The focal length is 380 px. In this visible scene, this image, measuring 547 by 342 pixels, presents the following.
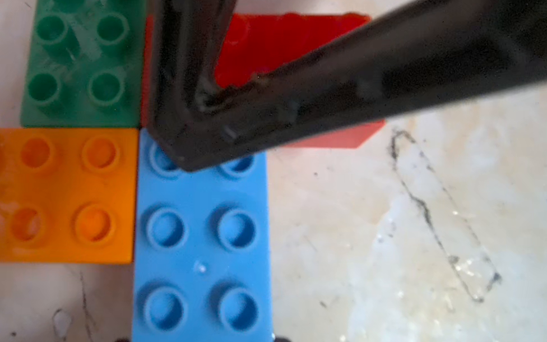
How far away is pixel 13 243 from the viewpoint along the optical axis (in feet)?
0.250

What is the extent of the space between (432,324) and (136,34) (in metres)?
0.122

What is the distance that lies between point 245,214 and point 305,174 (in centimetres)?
5.2

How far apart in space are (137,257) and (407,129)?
0.106 m

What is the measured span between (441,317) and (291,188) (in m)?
0.059

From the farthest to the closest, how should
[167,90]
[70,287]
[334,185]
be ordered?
1. [334,185]
2. [70,287]
3. [167,90]

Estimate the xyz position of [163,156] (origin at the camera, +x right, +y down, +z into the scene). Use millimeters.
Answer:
(-27, -3, 88)

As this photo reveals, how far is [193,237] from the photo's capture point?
8.6cm

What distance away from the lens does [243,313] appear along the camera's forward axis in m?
0.085

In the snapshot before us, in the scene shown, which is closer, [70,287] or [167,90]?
[167,90]

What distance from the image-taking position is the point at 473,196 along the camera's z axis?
146 millimetres

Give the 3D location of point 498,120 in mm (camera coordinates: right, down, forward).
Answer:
(78, -18, 155)

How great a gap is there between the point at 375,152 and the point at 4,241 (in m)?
0.118

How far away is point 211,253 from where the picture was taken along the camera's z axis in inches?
3.39

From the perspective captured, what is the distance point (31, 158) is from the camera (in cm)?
8.2

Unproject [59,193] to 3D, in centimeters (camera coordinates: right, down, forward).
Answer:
(-5.0, 0.5, 8.1)

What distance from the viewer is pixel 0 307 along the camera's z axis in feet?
0.352

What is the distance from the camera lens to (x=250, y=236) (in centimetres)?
8.9

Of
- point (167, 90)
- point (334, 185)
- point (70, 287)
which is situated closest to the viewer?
point (167, 90)

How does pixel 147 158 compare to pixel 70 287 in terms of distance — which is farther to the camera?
pixel 70 287

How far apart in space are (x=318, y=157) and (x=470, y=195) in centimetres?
5.2

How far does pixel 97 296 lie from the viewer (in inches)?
4.49

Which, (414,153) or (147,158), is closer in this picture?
(147,158)
